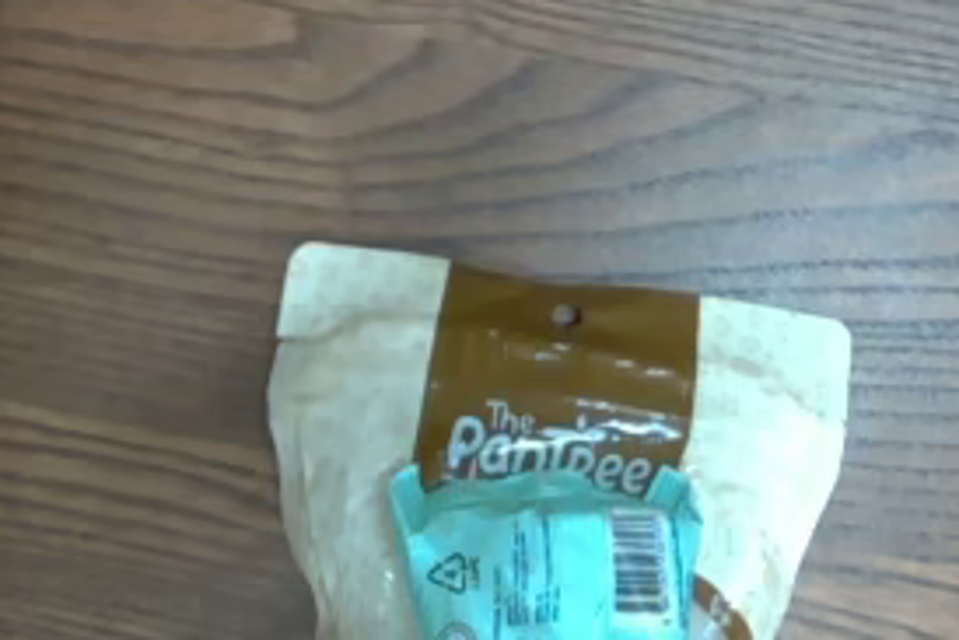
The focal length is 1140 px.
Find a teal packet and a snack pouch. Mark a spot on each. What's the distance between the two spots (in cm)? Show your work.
Teal packet: pixel (547, 557), depth ≈ 26.6 cm
Snack pouch: pixel (579, 407), depth ≈ 29.1 cm
Offset in the image plane ≈ 3.4 cm
Depth offset = 29.1 - 26.6 = 2.5 cm
Straight-line distance = √(offset in the image plane² + depth offset²) = √(3.4² + 2.5²) = 4.2 cm
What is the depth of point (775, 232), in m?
0.315
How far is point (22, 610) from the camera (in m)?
0.318
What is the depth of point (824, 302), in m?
0.315
